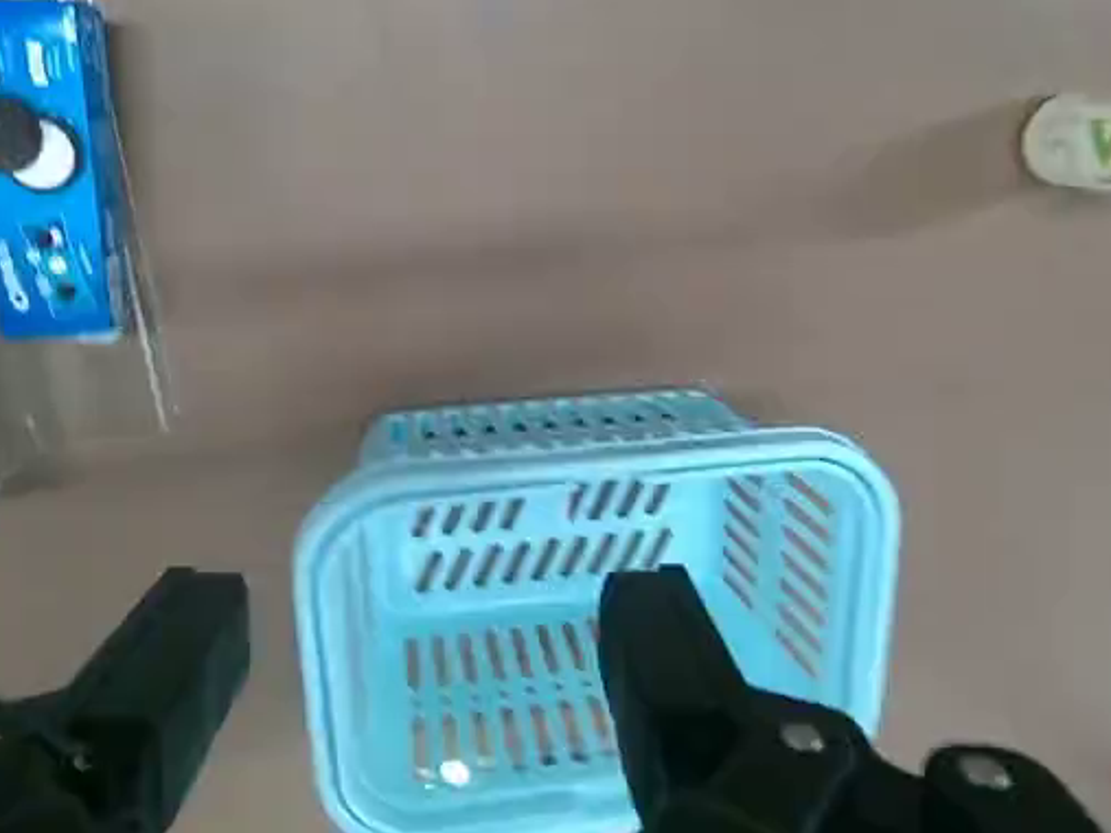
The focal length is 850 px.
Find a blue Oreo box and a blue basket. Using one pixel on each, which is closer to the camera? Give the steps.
Blue Oreo box: at (31, 55), depth ≈ 42.6 cm
Blue basket: at (450, 566), depth ≈ 62.4 cm
Depths: 42.6 < 62.4
Closer to the camera: blue Oreo box
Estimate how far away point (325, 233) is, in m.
0.55
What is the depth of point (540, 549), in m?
0.63
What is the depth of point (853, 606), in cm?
47.7
